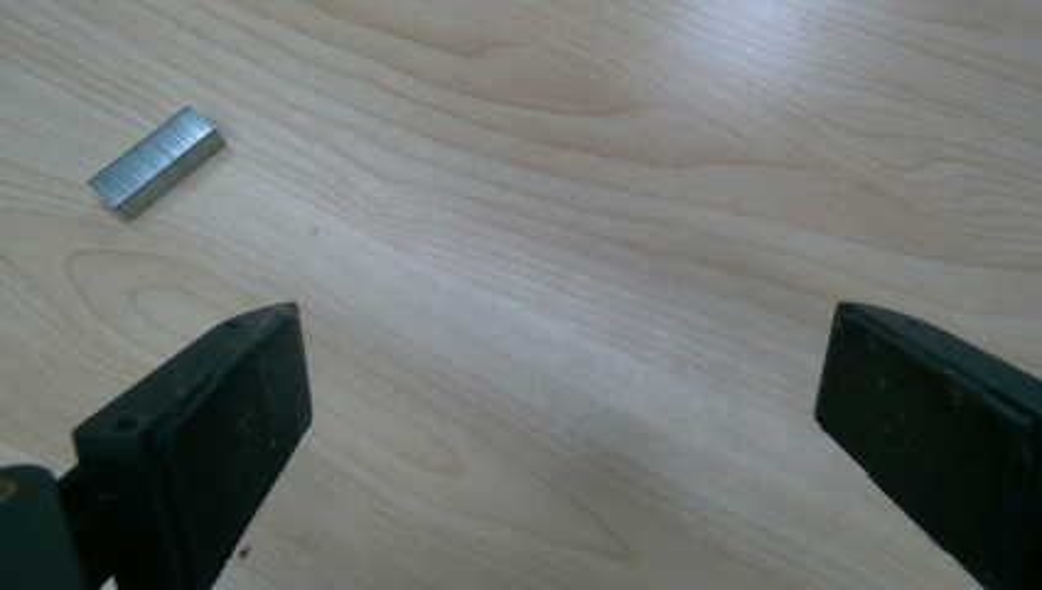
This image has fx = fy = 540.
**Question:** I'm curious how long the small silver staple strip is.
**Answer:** About 1.4 in

